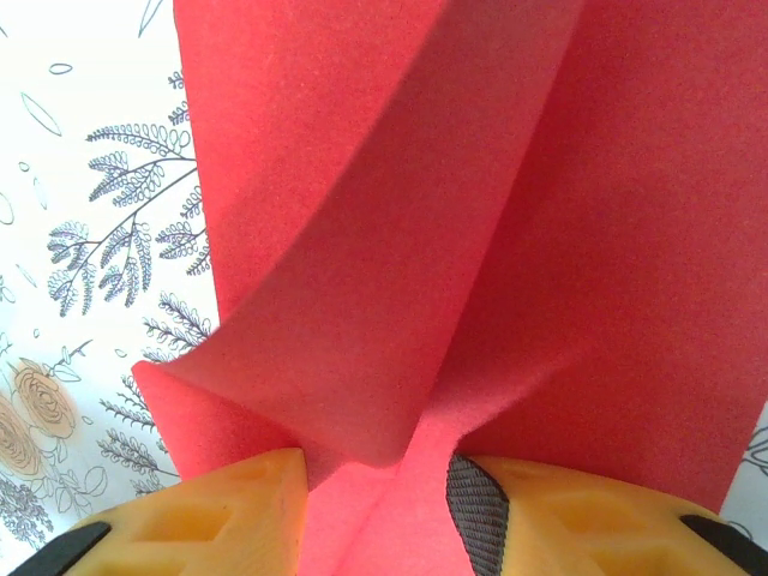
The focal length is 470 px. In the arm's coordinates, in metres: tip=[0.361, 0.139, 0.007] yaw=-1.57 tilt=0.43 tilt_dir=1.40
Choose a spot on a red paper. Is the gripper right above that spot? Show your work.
Red paper: pixel (580, 330)
Where the gripper would land: (396, 461)
Offset right in the image ≈ 0.030 m
Offset up in the image ≈ 0.035 m
Image right, in the arm's axes = (cos(yaw), sin(yaw)) = (cos(-1.57), sin(-1.57)) = (0.001, -1.000)
Image up, in the arm's axes = (-sin(yaw), cos(yaw)) = (1.000, 0.001)
Move = offset right × image right + offset up × image up = 0.030 × (0.001, -1.000) + 0.035 × (1.000, 0.001) = (0.035, -0.030) m
Goal = tip + move = (0.361, 0.139) + (0.035, -0.030) = (0.396, 0.109) m
Length of the move = √(0.035² + (-0.030)²) = 0.046 m
Lined up (within 0.02 m)? 0.046 ≥ 0.02, so no
